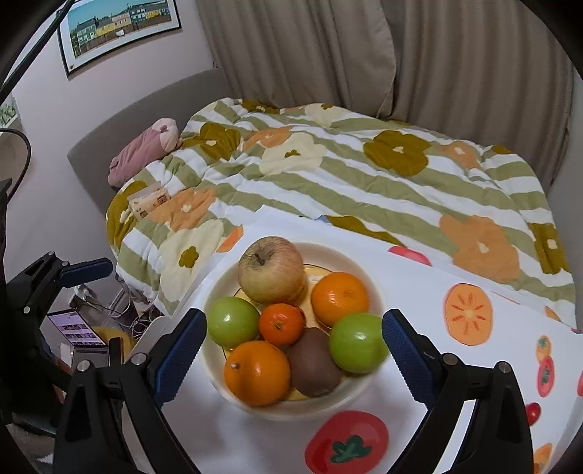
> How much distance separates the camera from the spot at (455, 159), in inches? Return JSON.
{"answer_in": 23.3}
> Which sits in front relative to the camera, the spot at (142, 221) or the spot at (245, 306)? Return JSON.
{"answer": "spot at (245, 306)"}
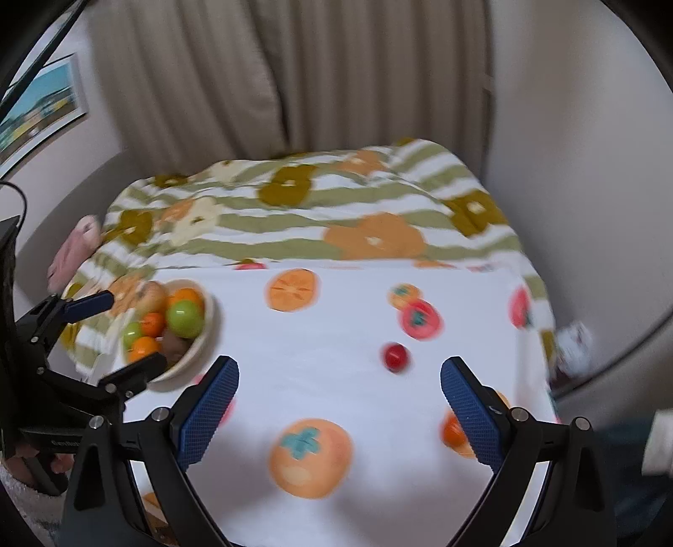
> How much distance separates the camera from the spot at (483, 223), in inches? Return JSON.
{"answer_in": 26.3}
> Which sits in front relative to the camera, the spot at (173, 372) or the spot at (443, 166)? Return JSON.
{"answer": "spot at (173, 372)"}
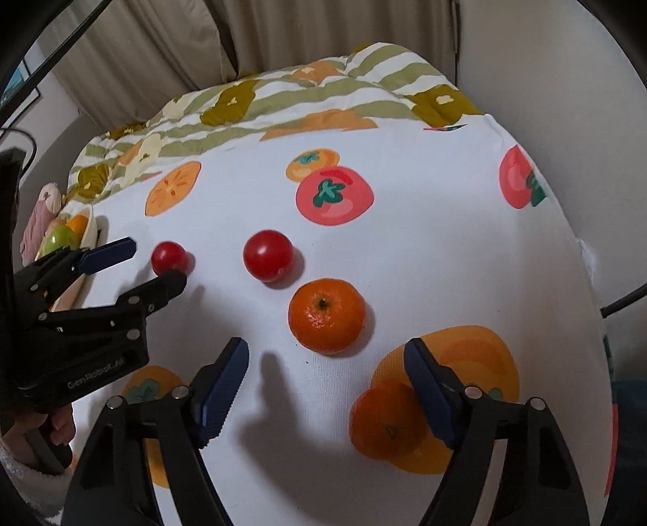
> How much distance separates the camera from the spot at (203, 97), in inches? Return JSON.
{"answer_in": 30.1}
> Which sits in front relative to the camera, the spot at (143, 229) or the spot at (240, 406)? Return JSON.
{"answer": "spot at (240, 406)"}
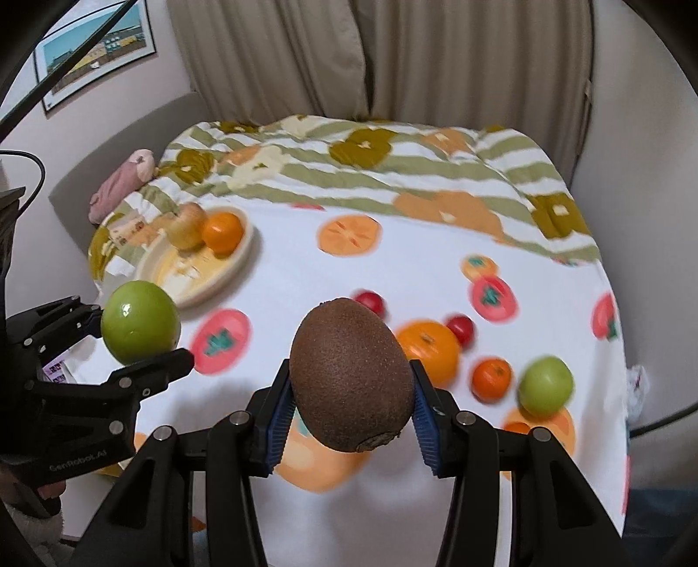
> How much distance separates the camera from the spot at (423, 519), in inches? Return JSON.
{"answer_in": 5.9}
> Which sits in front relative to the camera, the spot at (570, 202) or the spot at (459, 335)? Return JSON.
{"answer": "spot at (459, 335)"}
